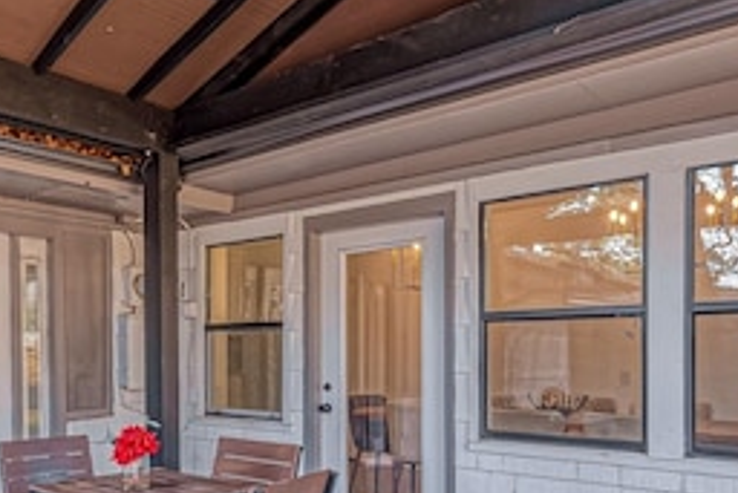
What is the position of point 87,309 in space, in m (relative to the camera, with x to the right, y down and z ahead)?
(-2.13, 0.46, 5.22)

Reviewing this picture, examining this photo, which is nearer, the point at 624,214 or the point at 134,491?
the point at 134,491

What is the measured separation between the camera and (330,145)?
172 inches

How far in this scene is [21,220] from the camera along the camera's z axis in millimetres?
4821

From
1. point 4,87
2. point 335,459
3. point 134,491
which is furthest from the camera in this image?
point 335,459

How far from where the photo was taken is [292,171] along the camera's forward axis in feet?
16.3

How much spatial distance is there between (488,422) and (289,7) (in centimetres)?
249

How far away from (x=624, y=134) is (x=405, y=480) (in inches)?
88.5

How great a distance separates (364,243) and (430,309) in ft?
2.11

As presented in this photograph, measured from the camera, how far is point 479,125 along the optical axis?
4.30 meters

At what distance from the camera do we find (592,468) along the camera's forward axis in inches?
159

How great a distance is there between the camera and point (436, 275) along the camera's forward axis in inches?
183

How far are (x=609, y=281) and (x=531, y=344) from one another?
1.66 ft

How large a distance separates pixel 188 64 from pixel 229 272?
6.55 feet

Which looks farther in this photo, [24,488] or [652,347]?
[652,347]

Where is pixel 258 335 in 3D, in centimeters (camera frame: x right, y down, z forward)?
(-84, 66, 534)

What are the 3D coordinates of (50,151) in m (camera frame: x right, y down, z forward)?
(-1.76, -0.53, 3.86)

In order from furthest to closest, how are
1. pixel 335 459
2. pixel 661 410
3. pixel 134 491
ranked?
pixel 335 459, pixel 661 410, pixel 134 491

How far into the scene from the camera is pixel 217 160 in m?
4.46

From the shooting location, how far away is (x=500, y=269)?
14.8ft

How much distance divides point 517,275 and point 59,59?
2.72 m

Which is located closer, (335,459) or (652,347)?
(652,347)

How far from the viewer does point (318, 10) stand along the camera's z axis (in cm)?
393
